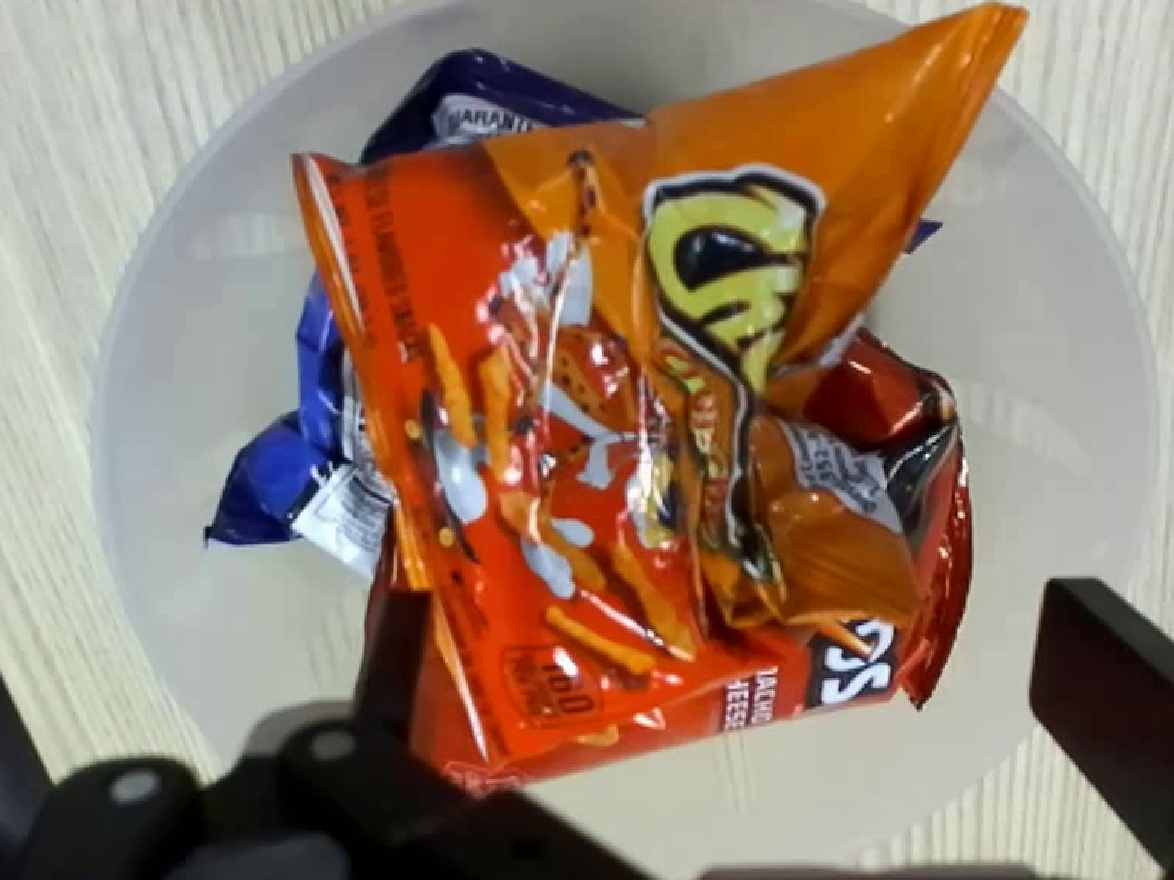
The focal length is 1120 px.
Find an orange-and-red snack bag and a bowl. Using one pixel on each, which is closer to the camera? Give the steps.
Orange-and-red snack bag: at (670, 457), depth ≈ 18.7 cm
Bowl: at (1009, 307), depth ≈ 23.2 cm
Depths: 18.7 < 23.2
Answer: orange-and-red snack bag
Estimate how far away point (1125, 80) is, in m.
0.255
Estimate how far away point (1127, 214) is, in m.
0.270
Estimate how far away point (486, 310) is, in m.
0.182
